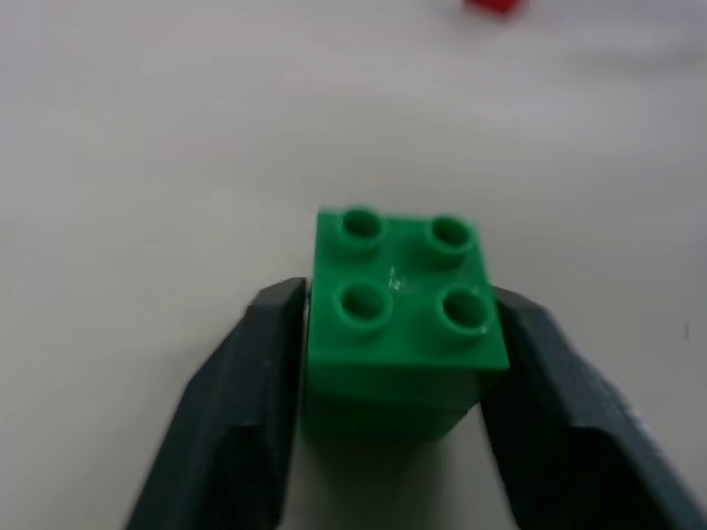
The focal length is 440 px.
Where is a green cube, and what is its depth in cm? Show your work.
Position in the image: (405, 337)
Edges: (309, 312), (501, 329)
Apparent size = √((501 - 309)² + (329 - 312)²) = 193 px
True size ≈ 3.2 cm
Depth = focal length · true size / apparent size = 440 · 3.2 / 193 = 7.3 cm
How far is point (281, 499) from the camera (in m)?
0.068
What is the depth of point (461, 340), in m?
0.068
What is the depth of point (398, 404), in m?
0.081
